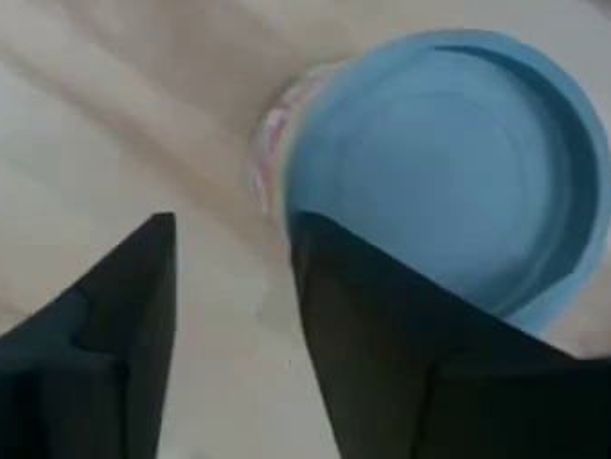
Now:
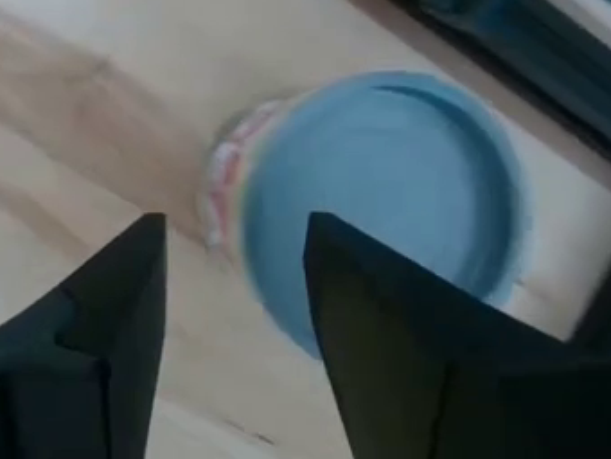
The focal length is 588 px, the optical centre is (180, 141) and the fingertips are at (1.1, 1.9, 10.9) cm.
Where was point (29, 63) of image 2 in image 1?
out of view
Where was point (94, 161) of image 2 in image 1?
[191, 82]
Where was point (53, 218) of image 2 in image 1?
[148, 139]
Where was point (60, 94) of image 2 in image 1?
[159, 16]
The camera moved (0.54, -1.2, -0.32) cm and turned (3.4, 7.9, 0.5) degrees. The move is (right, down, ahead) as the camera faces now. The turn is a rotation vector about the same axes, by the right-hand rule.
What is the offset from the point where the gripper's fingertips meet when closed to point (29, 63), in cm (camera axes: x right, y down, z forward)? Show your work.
In image 1: out of view, so can't triangulate
Estimated depth ≈ 16.7 cm
Right of the camera = (x − centre x) × depth ÷ focal length = (29 − 180) × 16.7 ÷ 588 = -4.3 cm
Down from the camera = (y − centre y) × depth ÷ focal length = (63 − 141) × 16.7 ÷ 588 = -2.2 cm
Offset = (right, down, depth) − fingertips = (-4.3, -2.2, 16.7) − (1.1, 1.9, 10.9) = (-5.4, -4.1, 5.8) cm
Would closing now pinch that exact spot? no
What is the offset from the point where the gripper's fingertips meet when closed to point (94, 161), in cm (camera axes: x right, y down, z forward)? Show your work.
In image 1: (191, 82)
Lens distortion: small
With the camera's turn undone = (191, 82) rotated by (-3.4, -7.9, -0.5) degrees = (109, 117)
Shift in y = 117 − 161 = -44 px
Pixels from centre = 117 − 141 = -24 px
Depth = (focal length × move down − pixels from centre × move ahead) ÷ shift = (588 × (-1.2) − (-24) × (-0.32)) ÷ (-44) = (-705.6 − 7.68) ÷ (-44) = -713.28 ÷ (-44) = 16.2 cm
Right of the camera = (x − centre x) × depth ÷ focal length = (94 − 180) × 16.2 ÷ 588 = -2.4 cm
Down from the camera = (y − centre y) × depth ÷ focal length = (161 − 141) × 16.2 ÷ 588 = 0.6 cm
Offset = (right, down, depth) − fingertips = (-2.4, 0.6, 16.2) − (1.1, 1.9, 10.9) = (-3.5, -1.3, 5.3) cm
Would closing now pinch that exact spot? no
